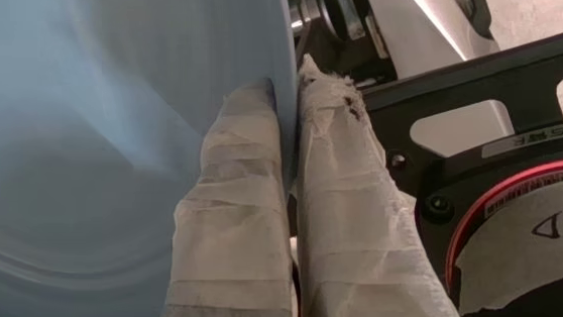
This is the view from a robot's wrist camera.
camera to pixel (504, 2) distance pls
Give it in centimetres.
Pixel (504, 2) sits about 98.0 centimetres away.
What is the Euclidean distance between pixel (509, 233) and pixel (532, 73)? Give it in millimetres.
I'd say 68 millimetres.
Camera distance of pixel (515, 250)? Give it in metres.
Pixel (515, 250) sits about 0.215 metres away.
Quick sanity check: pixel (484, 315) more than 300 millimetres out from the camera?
No.
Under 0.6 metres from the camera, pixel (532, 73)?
Yes.
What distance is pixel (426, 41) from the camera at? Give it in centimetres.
Depth: 81.4 centimetres.
